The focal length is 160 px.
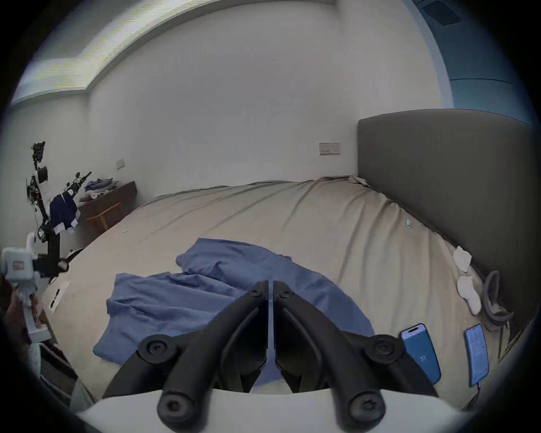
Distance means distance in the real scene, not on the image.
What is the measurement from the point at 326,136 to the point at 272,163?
49.1 cm

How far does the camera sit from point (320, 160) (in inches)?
47.43

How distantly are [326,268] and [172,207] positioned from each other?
1055 mm

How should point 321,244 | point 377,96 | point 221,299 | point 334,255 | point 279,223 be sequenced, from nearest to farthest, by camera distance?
1. point 221,299
2. point 334,255
3. point 321,244
4. point 279,223
5. point 377,96

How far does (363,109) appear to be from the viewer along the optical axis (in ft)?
3.17

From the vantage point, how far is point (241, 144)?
1182 millimetres

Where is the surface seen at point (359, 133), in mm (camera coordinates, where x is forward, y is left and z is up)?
(1016, -692, 648)

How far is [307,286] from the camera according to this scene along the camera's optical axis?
1.109 ft

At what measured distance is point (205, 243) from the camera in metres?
0.56

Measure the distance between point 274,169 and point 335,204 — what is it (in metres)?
0.66

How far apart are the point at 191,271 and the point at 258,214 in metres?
0.42

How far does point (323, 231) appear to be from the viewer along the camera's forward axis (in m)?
0.56

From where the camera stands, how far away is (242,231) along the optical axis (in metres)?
0.62

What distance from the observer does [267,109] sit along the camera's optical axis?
105.0 centimetres

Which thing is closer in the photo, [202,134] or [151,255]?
[151,255]

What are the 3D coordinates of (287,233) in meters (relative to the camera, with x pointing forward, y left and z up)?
(0.578, -0.061, -0.059)

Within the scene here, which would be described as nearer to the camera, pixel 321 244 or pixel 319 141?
pixel 321 244

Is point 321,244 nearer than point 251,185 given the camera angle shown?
Yes

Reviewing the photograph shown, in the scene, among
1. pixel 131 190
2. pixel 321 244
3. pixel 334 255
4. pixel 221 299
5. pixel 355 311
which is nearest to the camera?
pixel 355 311

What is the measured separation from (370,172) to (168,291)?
1.27 meters

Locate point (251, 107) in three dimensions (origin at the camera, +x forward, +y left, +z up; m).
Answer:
(1.046, 0.146, 0.841)

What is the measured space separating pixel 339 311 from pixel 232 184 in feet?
4.16

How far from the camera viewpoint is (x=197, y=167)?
1.28 metres
